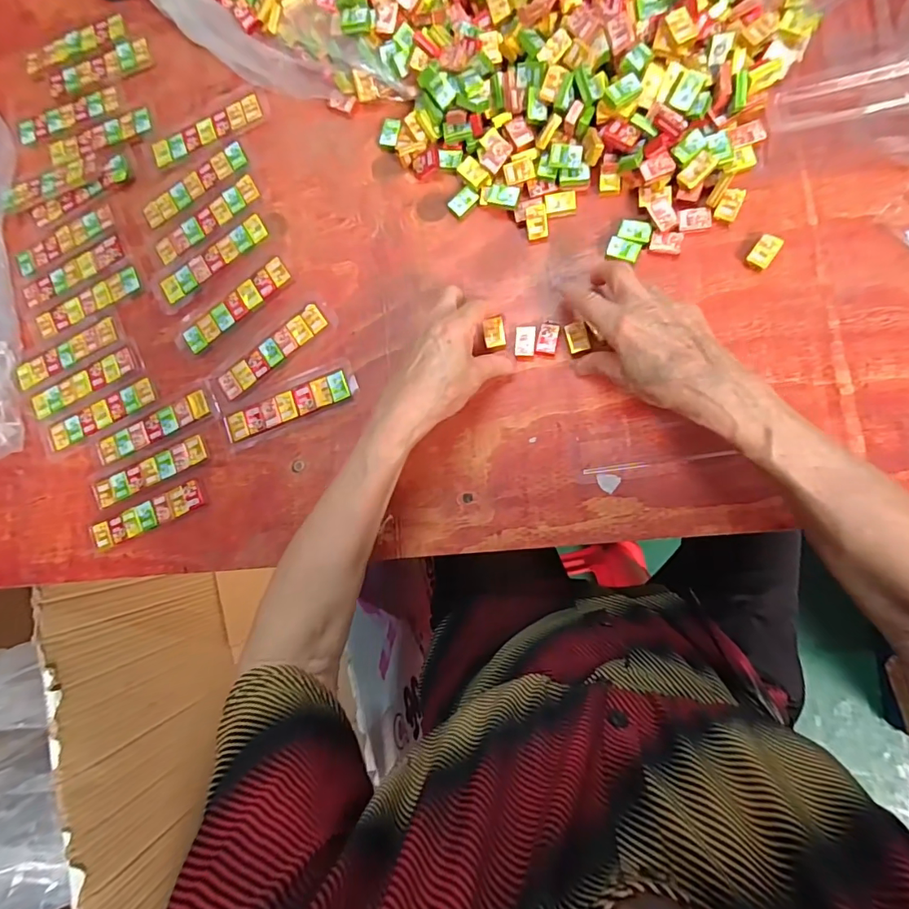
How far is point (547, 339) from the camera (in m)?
0.396
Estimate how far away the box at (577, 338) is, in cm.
39.8
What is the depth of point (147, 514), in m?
0.443
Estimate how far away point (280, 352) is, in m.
0.434
